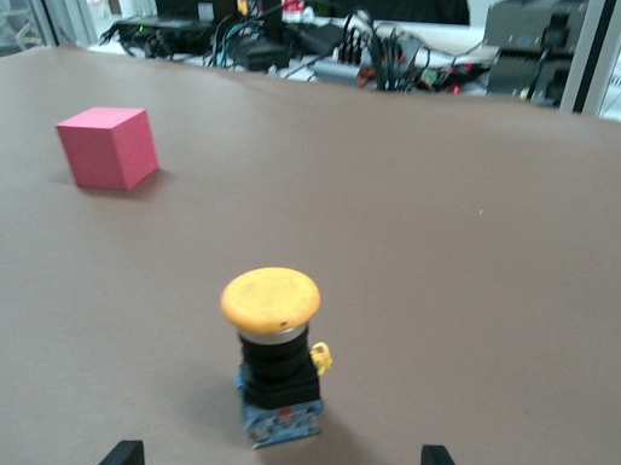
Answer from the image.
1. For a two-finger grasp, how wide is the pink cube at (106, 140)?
80 mm
